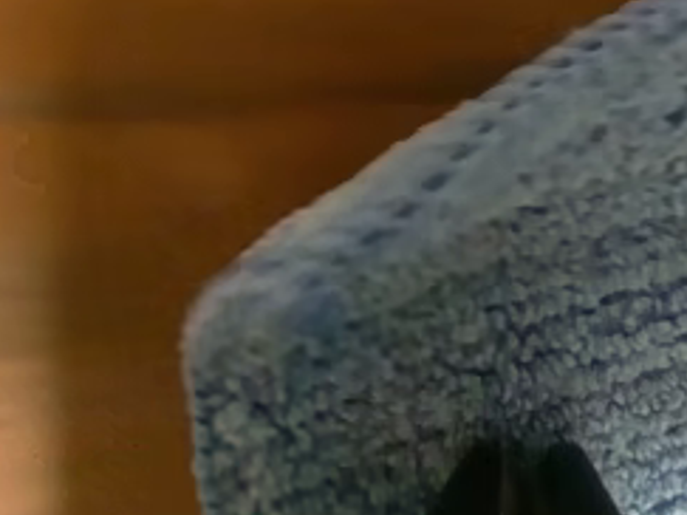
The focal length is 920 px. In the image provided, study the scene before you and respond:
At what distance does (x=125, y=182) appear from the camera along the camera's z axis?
0.093m

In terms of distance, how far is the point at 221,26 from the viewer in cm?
9.0

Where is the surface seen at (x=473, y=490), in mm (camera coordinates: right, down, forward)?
(12, 20, 81)

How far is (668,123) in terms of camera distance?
103 mm

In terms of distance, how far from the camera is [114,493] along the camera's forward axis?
0.326 ft

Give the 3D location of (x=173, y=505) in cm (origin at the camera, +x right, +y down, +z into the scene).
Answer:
(-1.6, 2.4, 10.0)

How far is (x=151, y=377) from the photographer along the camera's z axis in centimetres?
9.7

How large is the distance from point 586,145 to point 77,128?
0.054 metres

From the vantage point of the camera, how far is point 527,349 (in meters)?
0.108

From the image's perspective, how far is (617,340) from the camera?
10.7 centimetres

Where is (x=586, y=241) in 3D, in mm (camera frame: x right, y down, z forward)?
(29, -2, 105)

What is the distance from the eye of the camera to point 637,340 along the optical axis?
0.349 ft

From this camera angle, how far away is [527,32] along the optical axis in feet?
0.290
